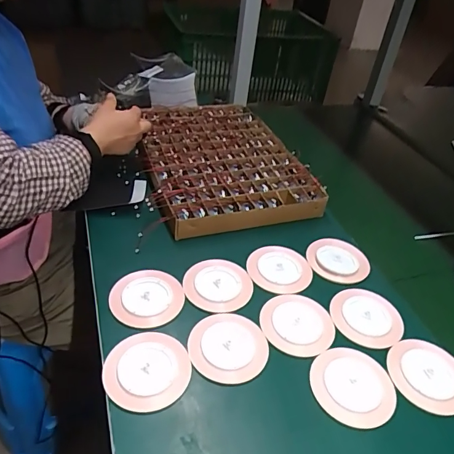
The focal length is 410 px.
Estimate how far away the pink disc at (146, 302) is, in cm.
56.6
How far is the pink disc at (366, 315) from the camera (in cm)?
57.9
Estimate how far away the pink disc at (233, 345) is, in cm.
52.0
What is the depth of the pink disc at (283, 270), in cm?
63.6
